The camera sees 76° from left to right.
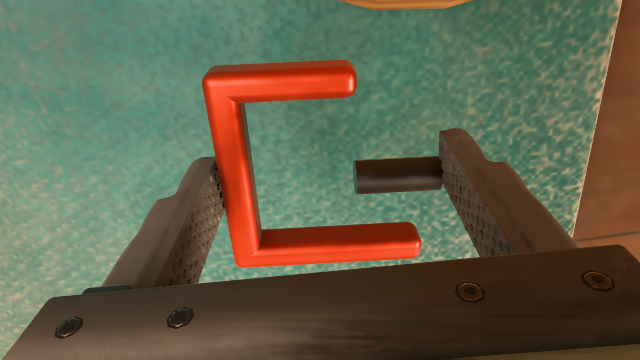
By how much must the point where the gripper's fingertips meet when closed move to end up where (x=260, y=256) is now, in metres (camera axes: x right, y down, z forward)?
(-0.028, 0.038, 0.005)

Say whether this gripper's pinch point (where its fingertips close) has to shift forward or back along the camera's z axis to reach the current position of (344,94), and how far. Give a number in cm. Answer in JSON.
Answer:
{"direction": "back", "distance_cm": 2.7}

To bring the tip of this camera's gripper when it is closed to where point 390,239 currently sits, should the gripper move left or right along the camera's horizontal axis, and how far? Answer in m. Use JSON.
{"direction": "right", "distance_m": 0.026}

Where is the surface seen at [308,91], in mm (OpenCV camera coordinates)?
(-4, -29, 135)

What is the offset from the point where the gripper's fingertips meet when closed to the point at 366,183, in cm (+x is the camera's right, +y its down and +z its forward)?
(1.4, 0.7, -0.9)

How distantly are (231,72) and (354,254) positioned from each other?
8.7 centimetres

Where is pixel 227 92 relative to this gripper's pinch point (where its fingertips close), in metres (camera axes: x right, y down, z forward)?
(-0.034, -0.023, -0.030)

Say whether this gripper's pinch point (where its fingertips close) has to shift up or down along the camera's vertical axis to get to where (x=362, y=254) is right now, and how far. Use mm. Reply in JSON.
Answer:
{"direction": "down", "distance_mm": 37}

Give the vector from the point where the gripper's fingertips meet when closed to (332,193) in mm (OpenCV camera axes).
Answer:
(5, 15, 106)

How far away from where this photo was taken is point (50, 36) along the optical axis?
8.42 inches

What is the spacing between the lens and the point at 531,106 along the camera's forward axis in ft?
0.804

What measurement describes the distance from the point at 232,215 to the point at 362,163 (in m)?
0.054

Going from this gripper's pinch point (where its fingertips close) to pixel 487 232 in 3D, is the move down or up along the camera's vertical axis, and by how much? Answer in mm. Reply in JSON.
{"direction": "down", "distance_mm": 20}

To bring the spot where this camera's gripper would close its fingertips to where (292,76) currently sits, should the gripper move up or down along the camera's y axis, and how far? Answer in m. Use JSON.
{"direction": "up", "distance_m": 0.028}

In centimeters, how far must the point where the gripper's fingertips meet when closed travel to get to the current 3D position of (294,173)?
9.9

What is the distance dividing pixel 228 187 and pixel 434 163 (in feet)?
0.258

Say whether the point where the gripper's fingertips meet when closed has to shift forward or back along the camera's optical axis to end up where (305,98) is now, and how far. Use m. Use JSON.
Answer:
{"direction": "back", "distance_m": 0.027}

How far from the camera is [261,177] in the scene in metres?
0.261

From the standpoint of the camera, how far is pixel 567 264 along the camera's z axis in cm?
7.1

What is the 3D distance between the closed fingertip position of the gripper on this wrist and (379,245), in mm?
40
